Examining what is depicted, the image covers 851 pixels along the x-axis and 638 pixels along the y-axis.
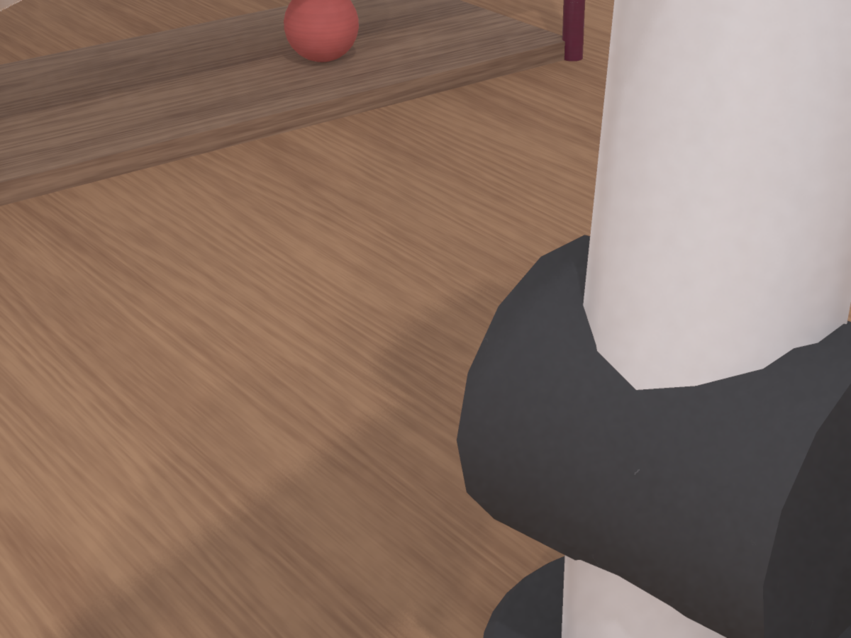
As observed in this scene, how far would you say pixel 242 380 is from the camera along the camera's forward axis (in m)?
0.733

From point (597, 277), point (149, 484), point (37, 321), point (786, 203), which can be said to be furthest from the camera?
point (37, 321)

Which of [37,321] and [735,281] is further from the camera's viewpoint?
[37,321]

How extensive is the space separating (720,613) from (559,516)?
5.6cm

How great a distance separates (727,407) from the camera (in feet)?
1.326

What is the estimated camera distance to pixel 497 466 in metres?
0.452

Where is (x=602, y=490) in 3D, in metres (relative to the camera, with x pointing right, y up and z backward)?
(0.051, -0.049, -0.425)

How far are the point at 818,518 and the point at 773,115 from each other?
0.372 feet

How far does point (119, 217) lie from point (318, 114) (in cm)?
19.9

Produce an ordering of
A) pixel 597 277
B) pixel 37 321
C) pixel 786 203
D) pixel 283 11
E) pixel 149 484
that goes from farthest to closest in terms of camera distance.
pixel 283 11 > pixel 37 321 > pixel 149 484 > pixel 597 277 > pixel 786 203

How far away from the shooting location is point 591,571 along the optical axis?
46.0 cm

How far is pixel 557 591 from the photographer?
0.528 metres

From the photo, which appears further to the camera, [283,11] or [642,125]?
[283,11]

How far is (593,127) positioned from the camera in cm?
104.1

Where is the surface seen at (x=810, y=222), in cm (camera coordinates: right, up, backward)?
(10.3, 2.6, -39.4)

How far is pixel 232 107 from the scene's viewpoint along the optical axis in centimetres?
104.1

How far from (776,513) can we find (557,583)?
15.6 cm

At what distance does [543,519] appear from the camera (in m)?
0.451

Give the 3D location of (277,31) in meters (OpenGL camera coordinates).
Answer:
(-0.120, 0.234, -1.202)

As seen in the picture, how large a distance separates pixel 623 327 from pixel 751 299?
0.126 feet

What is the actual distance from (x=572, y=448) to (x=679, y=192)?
3.31 inches

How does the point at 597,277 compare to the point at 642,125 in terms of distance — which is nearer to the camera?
the point at 642,125

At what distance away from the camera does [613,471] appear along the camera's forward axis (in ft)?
1.384
